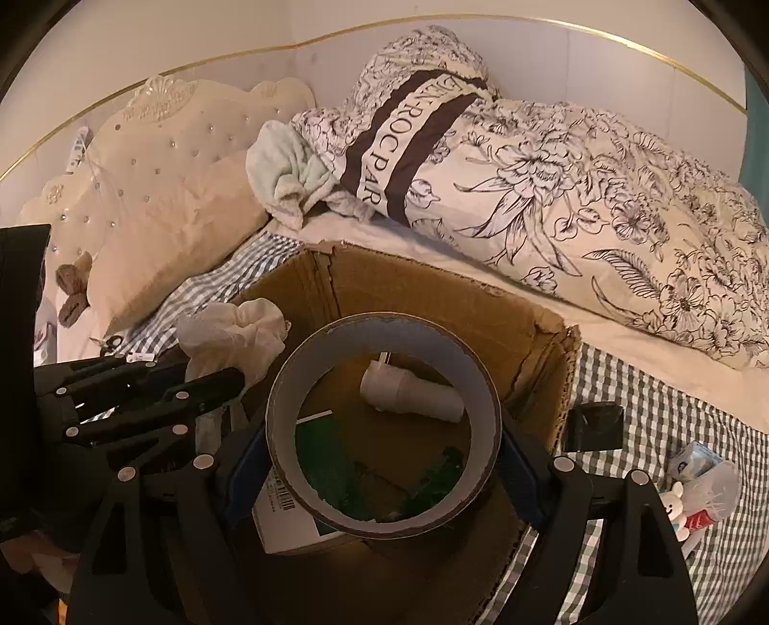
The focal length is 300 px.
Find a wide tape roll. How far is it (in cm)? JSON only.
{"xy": [382, 428], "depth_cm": 27.2}
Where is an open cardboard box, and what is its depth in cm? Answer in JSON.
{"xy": [423, 293], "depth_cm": 21.8}
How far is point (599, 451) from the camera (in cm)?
22.7
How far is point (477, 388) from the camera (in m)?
0.10
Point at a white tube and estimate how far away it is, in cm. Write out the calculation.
Position in the image: (414, 392)
Endpoints: (364, 372), (458, 422)
Size in pixels = √((458 − 364)² + (422 − 372)²) = 106 px
True size ≈ 9.7 cm
Depth = focal length × true size / size in pixels = 300 × 9.7 / 106 = 27.5 cm
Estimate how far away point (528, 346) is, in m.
0.19
